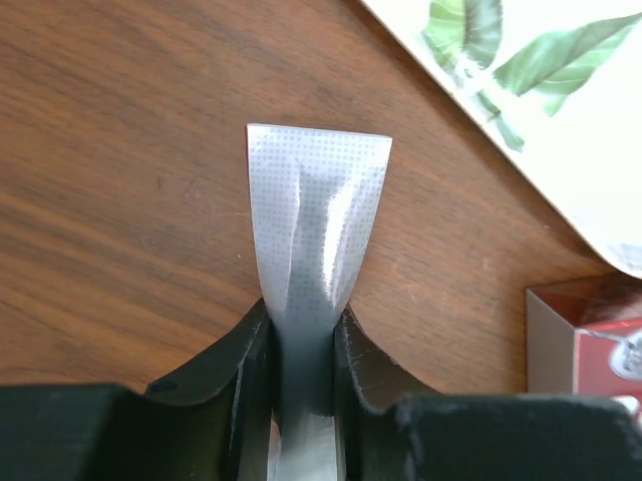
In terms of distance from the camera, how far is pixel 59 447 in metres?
0.03

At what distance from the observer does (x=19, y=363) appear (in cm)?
19.6

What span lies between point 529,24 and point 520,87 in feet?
0.07

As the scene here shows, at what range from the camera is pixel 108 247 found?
0.584ft

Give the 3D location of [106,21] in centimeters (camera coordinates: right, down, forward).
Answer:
(-8.6, -8.7, 15.1)

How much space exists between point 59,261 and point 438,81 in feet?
0.60

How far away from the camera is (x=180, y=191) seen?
0.560ft

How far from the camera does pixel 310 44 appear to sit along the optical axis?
154 mm

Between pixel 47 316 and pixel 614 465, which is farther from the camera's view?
pixel 47 316

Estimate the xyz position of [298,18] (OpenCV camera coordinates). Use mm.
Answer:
(-11, -88, 151)

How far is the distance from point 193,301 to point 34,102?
10.6 cm

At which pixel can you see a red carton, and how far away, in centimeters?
(592,332), 14.7 centimeters

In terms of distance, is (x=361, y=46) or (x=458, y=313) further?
(x=458, y=313)

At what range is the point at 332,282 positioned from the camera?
11.3 centimetres

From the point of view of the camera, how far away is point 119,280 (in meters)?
0.18

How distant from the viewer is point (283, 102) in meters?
0.16

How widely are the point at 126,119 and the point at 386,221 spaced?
0.12 metres

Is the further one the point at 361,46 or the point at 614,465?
the point at 361,46
